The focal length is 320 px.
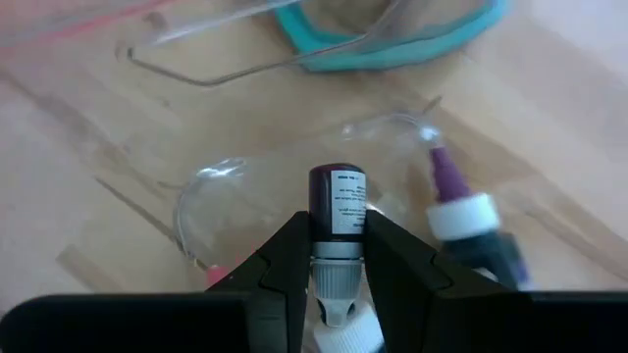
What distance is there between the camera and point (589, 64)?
7.28 inches

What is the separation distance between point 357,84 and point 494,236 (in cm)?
10.3

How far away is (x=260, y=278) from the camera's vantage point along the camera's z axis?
0.063 m

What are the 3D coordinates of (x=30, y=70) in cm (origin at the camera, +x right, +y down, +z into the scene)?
(-15.6, -5.9, 17.6)

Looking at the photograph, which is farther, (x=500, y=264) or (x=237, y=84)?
(x=237, y=84)

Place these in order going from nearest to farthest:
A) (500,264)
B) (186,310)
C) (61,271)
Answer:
(186,310) < (500,264) < (61,271)

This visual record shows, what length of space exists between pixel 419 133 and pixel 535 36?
0.092 m

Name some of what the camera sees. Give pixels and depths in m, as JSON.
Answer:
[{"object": "small purple-capped bottle", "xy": [337, 212], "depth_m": 0.099}]

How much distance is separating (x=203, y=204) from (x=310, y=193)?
0.089 metres

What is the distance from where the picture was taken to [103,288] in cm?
16.6

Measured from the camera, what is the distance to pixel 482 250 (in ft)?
0.417

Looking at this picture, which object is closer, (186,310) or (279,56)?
(186,310)

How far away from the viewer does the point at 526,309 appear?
0.123 feet

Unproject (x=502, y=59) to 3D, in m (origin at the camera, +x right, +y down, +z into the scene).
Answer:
(0.110, -0.068, 0.184)

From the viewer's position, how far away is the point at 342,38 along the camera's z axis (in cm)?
15.6

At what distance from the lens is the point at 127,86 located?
176mm

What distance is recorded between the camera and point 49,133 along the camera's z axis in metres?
0.172

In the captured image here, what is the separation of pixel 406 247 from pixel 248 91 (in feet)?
0.434
